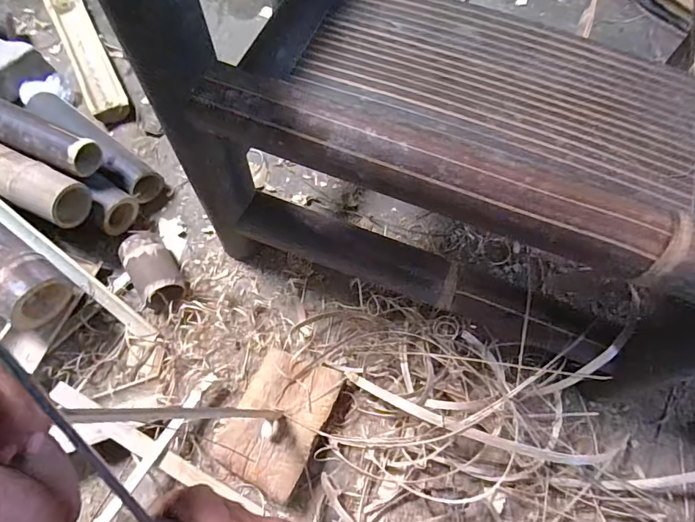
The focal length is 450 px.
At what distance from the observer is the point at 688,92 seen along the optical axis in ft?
1.491

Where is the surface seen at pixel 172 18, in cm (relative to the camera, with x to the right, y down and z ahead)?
(-14.0, -19.5, 36.2)

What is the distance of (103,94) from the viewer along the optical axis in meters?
0.826

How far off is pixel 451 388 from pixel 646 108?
38.5 centimetres

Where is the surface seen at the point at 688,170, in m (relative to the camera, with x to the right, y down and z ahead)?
(0.309, -0.082, 0.409)

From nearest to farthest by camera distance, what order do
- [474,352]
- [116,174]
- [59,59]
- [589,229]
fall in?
[589,229], [474,352], [116,174], [59,59]

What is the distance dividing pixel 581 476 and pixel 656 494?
0.108 meters

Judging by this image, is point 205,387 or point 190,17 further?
point 205,387

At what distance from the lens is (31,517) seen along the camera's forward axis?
192 mm

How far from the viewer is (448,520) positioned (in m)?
0.562

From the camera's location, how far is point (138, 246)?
0.647 meters

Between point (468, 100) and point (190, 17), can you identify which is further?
point (468, 100)

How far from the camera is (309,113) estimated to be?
0.394 metres

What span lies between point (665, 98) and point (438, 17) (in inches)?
9.64

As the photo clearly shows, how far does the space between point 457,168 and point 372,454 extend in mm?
378

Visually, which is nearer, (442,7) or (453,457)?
(442,7)

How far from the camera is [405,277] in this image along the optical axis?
2.028ft

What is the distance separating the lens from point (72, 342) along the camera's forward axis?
2.130ft

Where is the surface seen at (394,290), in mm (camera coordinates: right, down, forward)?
(66, 41, 629)

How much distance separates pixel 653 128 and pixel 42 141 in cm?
75.6

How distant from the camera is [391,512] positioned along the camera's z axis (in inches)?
22.22

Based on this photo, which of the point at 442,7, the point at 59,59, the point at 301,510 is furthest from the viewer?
the point at 59,59

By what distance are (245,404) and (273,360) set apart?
0.066m
